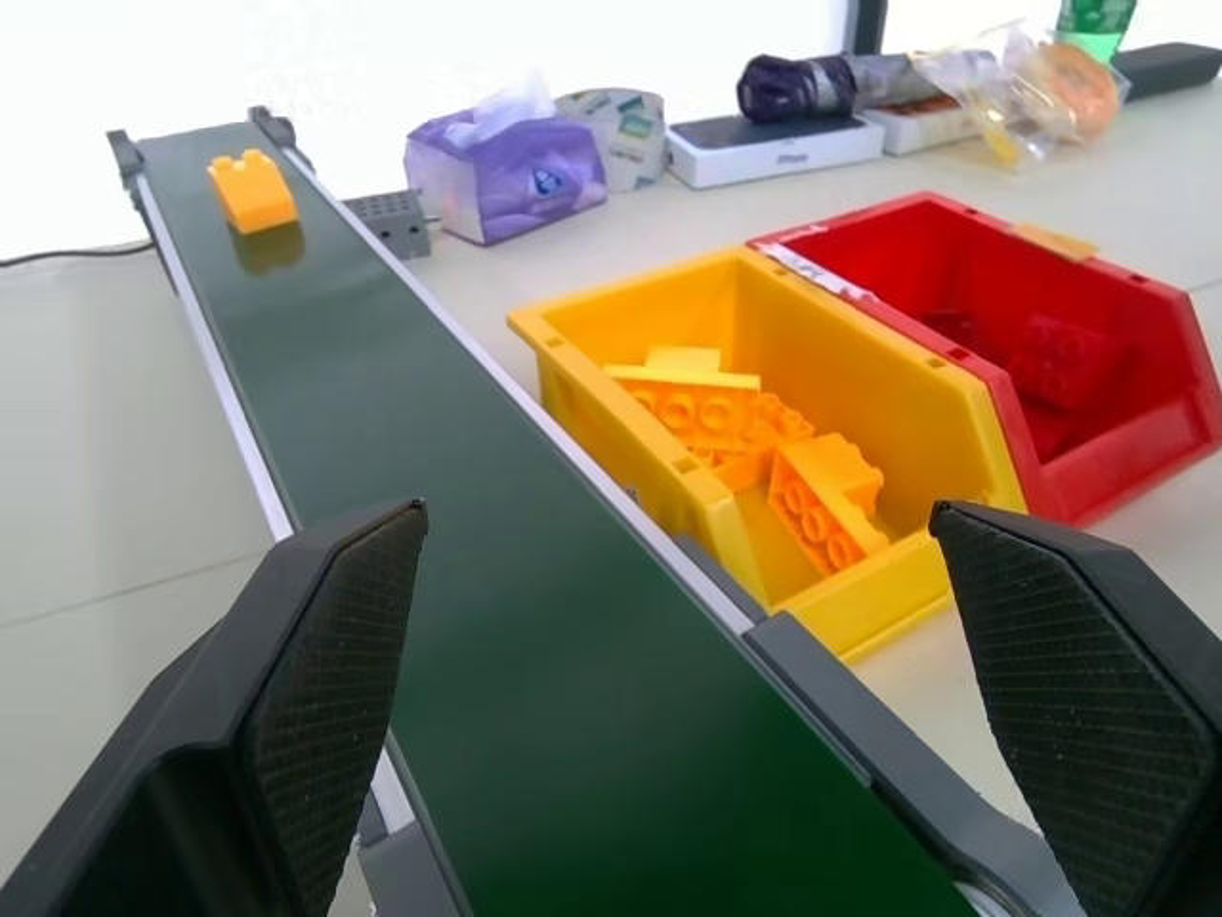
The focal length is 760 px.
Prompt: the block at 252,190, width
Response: 1.4 in

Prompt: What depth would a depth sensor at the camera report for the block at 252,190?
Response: 15.8 in

